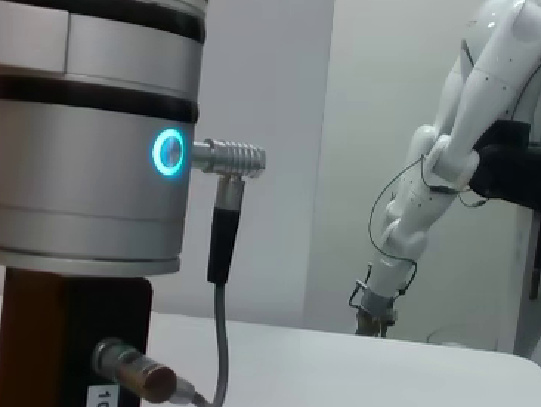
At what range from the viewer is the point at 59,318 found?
0.802 ft

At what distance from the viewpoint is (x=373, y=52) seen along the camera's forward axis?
2.634 metres

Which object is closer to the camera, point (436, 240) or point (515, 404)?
point (515, 404)

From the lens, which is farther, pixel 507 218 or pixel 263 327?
pixel 507 218

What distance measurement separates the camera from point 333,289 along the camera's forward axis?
2772 millimetres

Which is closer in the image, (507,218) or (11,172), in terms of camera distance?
(11,172)

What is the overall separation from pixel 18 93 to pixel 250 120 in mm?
523

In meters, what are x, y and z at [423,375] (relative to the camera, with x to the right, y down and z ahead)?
(0.113, 0.127, 0.657)

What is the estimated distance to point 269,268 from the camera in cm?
77.3

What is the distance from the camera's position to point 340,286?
9.078ft

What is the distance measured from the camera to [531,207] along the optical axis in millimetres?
1953

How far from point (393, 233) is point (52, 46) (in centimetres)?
177.3

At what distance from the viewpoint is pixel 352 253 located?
2.745m

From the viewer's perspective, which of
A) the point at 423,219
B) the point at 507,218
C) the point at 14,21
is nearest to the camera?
the point at 14,21

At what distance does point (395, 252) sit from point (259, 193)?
49.46 inches

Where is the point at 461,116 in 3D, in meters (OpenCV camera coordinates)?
(0.397, -0.182, 1.860)

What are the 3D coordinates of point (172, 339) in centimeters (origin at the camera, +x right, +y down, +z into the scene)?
(-7.5, 10.5, 69.4)

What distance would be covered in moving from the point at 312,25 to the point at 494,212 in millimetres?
1993

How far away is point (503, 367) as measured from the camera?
69.3 cm

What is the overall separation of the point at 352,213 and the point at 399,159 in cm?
21.9

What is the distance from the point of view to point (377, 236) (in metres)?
2.163

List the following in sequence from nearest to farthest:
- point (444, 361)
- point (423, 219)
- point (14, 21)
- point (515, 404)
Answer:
1. point (14, 21)
2. point (515, 404)
3. point (444, 361)
4. point (423, 219)

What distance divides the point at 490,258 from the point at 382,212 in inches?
22.14
